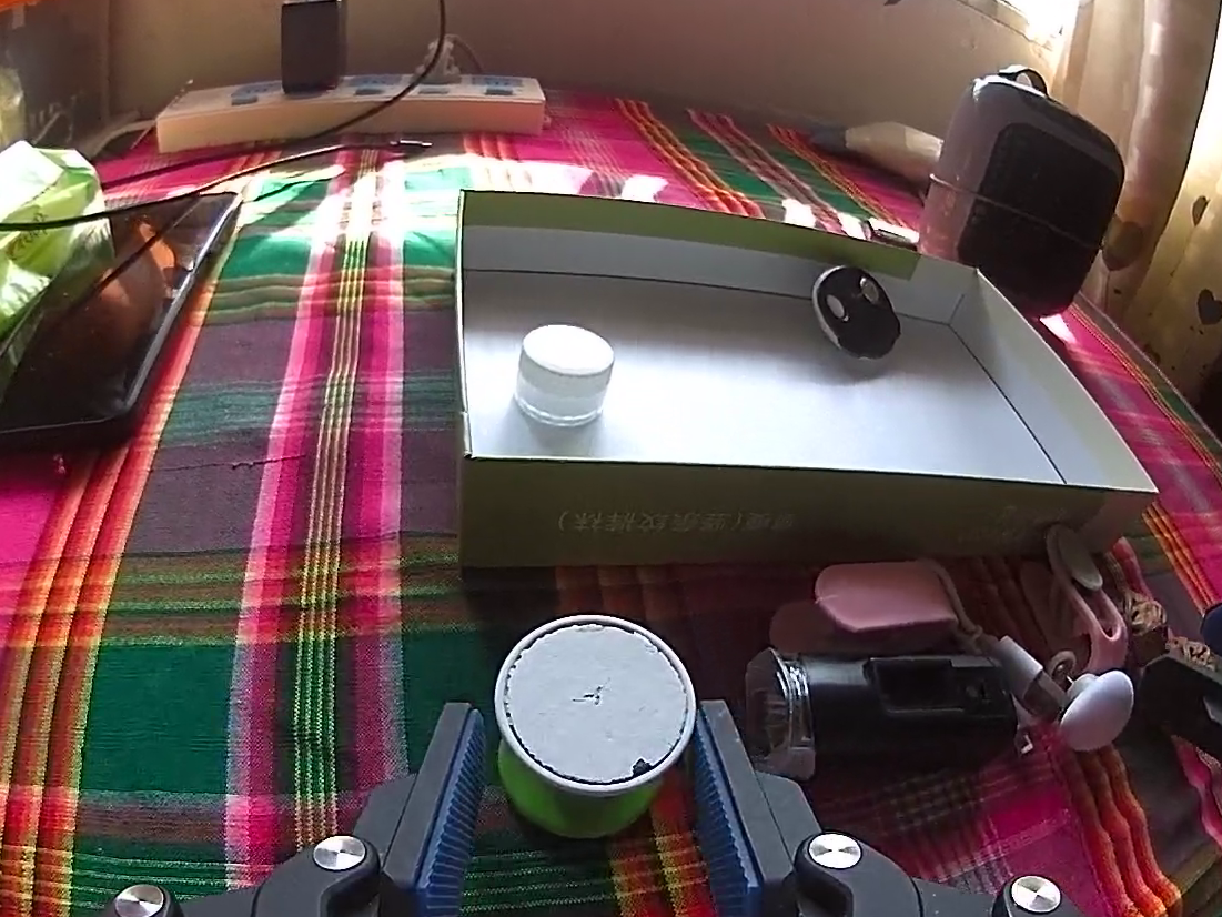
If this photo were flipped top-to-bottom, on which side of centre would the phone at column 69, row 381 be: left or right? left
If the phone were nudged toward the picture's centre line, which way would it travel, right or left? right
